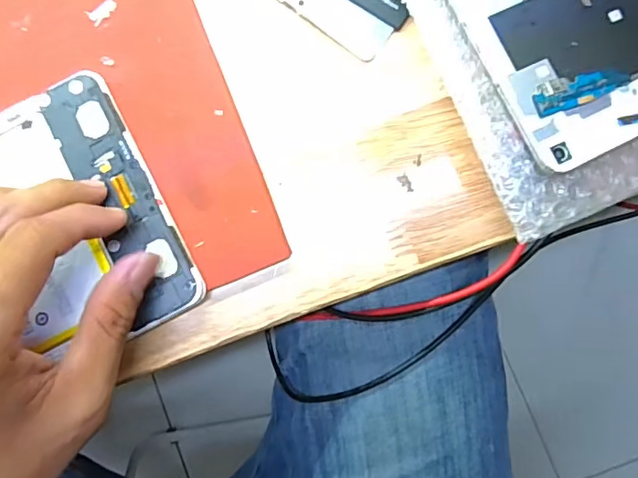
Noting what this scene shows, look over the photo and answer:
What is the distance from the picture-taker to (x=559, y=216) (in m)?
0.23

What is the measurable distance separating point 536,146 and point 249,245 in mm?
131

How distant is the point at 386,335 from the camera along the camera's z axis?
29.0 cm

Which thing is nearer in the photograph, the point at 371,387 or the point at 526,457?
the point at 371,387

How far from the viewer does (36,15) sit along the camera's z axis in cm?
24.6

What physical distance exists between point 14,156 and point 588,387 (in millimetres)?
1016

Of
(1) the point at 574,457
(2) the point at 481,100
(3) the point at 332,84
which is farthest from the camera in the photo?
(1) the point at 574,457

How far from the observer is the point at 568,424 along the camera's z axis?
97.3 centimetres

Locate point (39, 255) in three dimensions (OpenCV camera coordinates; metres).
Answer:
(-0.097, 0.005, 0.176)

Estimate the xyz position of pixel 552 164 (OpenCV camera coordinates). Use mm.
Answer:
(97, -32, 226)

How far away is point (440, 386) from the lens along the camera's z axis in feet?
0.97

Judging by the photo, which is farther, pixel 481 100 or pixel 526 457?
pixel 526 457

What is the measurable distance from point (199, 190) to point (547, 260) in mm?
907

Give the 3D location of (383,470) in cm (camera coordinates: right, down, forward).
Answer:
(3.6, 13.2, 30.8)

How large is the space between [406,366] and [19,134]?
0.23 m

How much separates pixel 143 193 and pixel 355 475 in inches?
8.06

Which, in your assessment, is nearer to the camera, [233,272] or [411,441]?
[233,272]

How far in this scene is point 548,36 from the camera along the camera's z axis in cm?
23.6

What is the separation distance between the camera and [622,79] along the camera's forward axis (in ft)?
0.77

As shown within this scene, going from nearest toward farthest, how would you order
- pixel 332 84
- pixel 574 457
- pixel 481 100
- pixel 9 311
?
pixel 9 311 → pixel 481 100 → pixel 332 84 → pixel 574 457

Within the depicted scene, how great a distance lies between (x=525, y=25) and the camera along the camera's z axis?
23.5cm

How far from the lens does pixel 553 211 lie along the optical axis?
232 millimetres
